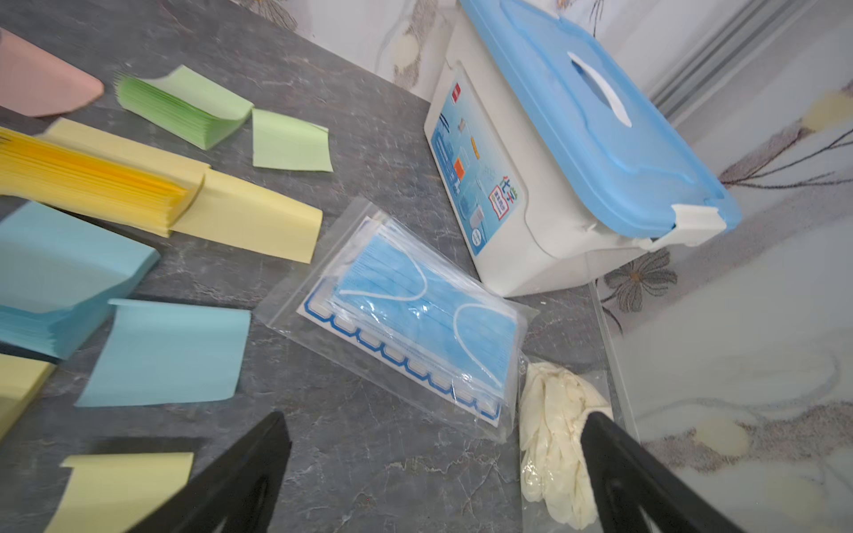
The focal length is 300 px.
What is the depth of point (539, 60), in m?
0.28
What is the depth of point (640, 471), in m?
0.07
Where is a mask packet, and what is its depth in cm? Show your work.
Position in the image: (415, 318)
Edges: (313, 260), (519, 377)
Apparent size = √((519 - 313)² + (377 - 260)²) = 237 px
Actual size ≈ 23.4 cm
Distance from the camera = focal length × actual size / apparent size = 300 × 23.4 / 237 = 29.6 cm
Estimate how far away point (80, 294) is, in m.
0.20
